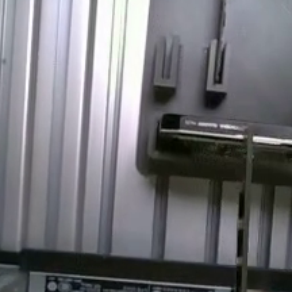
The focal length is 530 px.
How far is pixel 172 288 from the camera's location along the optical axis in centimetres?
36.5

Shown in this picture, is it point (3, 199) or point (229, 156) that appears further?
point (3, 199)

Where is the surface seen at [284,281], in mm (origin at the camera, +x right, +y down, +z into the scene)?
(98, 96, 363)

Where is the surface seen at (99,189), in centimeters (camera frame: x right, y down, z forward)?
(-3.3, 3.3, 39.3)

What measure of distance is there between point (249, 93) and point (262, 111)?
0.016 m

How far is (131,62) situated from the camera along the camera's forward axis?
39.9cm

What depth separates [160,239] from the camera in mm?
388

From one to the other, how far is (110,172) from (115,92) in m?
0.058

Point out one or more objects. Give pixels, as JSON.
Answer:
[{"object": "ram", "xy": [242, 264]}]

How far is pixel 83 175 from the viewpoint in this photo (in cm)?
39.4

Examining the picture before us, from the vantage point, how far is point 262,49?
387 millimetres

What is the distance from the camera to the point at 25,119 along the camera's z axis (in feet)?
1.307

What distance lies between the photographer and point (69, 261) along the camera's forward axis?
1.217 ft

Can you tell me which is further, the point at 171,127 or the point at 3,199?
the point at 3,199

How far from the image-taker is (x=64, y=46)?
402 millimetres

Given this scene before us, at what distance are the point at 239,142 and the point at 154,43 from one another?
0.118 m

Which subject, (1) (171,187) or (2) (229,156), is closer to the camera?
(2) (229,156)

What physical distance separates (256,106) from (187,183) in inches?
2.94
